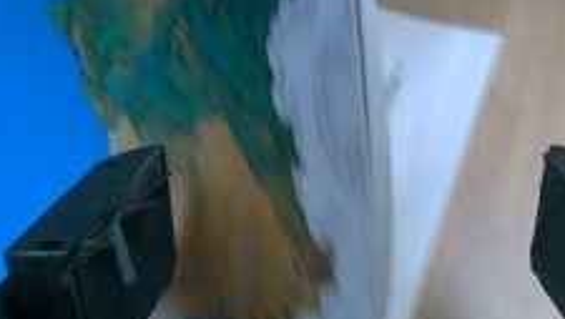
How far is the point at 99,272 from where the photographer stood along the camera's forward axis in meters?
0.074

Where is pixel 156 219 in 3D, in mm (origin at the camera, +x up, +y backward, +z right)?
(-10, -94, -21)

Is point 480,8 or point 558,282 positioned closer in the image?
point 558,282

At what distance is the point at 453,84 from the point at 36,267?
13.4cm

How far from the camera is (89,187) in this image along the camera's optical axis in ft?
0.286

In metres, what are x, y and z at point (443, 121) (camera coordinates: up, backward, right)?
(0.011, -0.161, 0.048)

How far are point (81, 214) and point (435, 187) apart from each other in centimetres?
10.0

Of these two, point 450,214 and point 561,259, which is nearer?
point 561,259

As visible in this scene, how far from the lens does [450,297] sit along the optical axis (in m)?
0.133

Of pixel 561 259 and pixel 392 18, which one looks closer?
pixel 561 259

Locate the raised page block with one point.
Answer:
(332, 146)

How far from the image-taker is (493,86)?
166mm

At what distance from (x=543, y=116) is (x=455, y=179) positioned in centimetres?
3.5

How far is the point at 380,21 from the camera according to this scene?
0.602ft

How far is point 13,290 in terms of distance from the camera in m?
0.070

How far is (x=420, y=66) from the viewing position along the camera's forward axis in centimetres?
17.2

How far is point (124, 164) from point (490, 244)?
9.6cm

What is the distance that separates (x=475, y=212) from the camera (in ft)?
0.474
